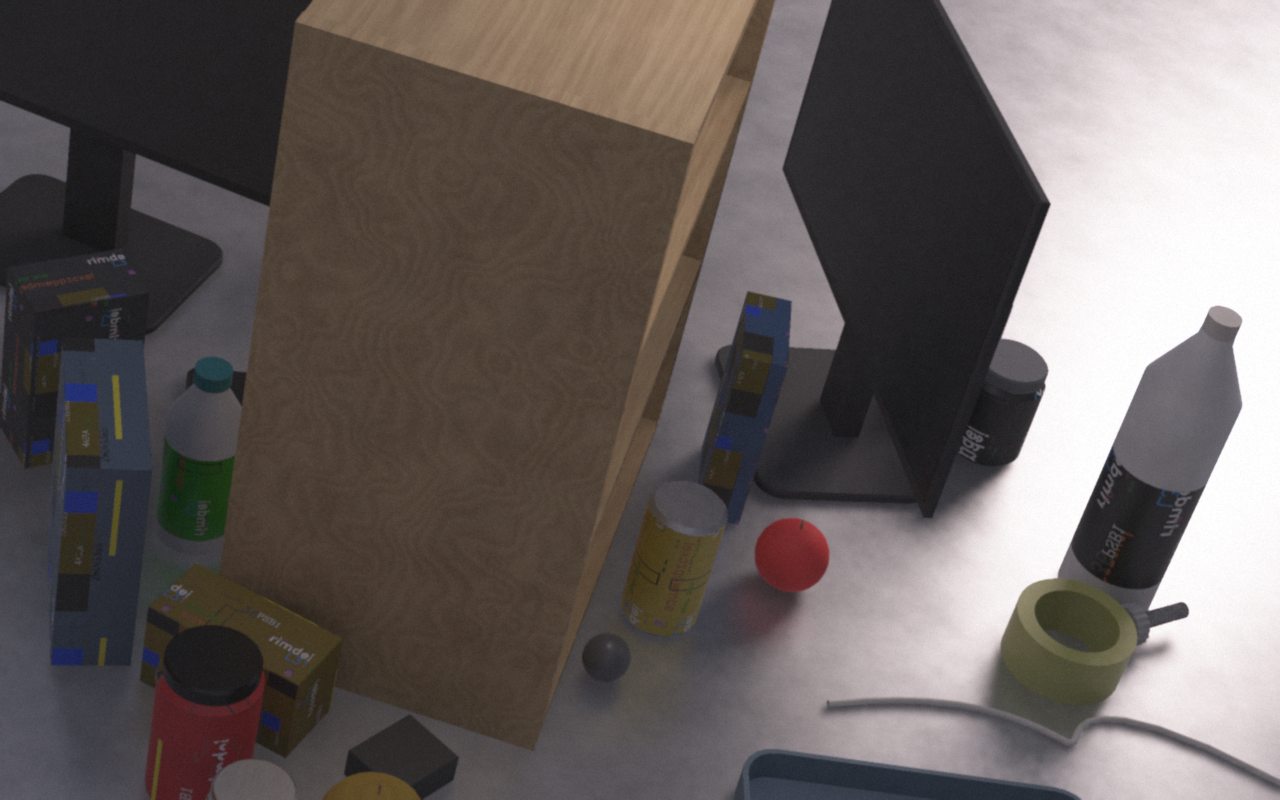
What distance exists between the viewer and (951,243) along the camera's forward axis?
196.1 centimetres

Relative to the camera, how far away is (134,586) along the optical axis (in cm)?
178.2

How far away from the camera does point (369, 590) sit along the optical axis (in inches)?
70.71

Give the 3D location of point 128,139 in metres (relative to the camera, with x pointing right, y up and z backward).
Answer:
(-0.457, 0.233, -2.128)

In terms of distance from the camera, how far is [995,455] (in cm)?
225.1

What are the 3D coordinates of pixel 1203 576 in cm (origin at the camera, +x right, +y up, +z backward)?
(52.2, -16.3, -220.3)

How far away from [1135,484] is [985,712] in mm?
237

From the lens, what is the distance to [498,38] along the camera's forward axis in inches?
61.71

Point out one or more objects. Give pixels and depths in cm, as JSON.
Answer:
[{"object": "jar", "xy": [203, 710], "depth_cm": 165.6}, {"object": "box", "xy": [39, 329], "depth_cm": 189.6}]

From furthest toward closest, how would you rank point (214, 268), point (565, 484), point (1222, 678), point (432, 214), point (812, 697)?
point (214, 268)
point (1222, 678)
point (812, 697)
point (565, 484)
point (432, 214)

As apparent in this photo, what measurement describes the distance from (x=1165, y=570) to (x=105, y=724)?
930 millimetres

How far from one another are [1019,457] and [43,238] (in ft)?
3.104

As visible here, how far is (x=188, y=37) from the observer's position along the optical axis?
204.6 cm

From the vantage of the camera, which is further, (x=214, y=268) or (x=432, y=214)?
(x=214, y=268)

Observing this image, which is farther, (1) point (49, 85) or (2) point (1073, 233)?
(2) point (1073, 233)

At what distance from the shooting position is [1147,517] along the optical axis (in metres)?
2.051

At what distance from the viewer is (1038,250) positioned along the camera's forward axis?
2.592 metres

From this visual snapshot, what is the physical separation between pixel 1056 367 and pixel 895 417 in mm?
416
